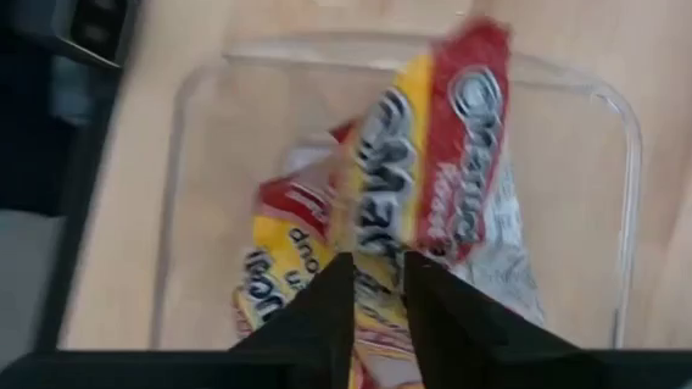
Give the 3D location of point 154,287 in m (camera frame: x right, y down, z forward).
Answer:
(-0.120, 0.058, 0.244)

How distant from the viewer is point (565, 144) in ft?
0.75

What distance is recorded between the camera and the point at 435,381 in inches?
3.20

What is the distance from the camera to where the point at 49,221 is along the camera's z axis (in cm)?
27.2

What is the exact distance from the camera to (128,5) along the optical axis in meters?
0.24

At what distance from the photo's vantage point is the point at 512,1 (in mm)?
230

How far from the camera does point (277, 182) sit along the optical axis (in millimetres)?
192

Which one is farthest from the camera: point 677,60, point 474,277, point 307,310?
point 677,60

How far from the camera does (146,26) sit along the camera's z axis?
9.68 inches

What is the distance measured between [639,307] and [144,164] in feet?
1.02

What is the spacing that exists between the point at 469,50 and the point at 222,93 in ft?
0.57

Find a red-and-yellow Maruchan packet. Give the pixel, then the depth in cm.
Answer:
[428, 178], 10.9 cm

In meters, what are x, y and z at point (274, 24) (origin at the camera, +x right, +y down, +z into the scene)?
(-0.043, -0.103, 0.240)

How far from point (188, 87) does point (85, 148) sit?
0.252 feet

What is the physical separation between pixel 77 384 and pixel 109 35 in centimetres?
24.9

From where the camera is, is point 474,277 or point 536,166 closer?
point 474,277

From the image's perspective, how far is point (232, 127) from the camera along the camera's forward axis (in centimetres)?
24.2

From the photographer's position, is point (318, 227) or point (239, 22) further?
point (239, 22)
